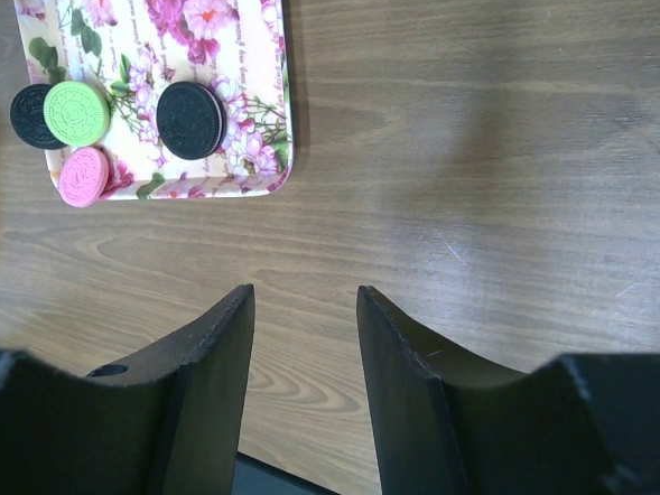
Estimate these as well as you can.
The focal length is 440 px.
For someone standing behind the camera and looking the same way, is the green round cookie at (75, 111) to their right or left? Return JSON.

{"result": "left"}

From which side should air be blown at the green round cookie at (75, 111) to move it toward the photo's middle, right or left? Return JSON.

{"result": "left"}

